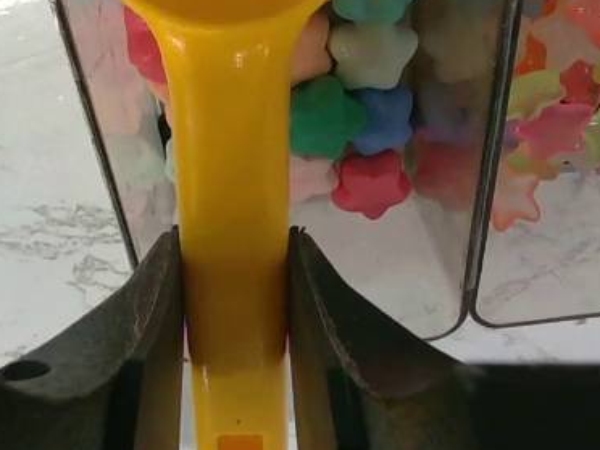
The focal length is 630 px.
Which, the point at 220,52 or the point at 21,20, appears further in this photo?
the point at 21,20

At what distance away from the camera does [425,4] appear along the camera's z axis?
15.3 cm

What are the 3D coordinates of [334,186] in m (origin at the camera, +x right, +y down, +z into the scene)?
(0.010, -0.012, 0.186)

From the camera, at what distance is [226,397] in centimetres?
13.7

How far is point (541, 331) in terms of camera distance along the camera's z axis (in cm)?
27.1

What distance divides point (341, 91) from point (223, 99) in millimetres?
61

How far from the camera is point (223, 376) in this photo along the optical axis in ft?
0.440

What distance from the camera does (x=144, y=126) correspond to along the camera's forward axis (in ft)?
0.580

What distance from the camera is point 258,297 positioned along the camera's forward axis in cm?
12.7

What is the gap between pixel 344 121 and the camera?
164mm

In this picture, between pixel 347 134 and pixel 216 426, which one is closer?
pixel 216 426

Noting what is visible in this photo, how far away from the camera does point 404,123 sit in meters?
0.176

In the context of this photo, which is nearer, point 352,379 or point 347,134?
point 352,379

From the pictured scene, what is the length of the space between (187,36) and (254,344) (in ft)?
0.207

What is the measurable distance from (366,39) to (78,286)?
0.138m

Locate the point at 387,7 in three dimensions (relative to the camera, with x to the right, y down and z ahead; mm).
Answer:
(21, -51, 146)

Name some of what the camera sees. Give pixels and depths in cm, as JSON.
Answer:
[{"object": "orange scoop", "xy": [234, 15], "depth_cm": 10.2}]

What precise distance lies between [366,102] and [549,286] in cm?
12.6
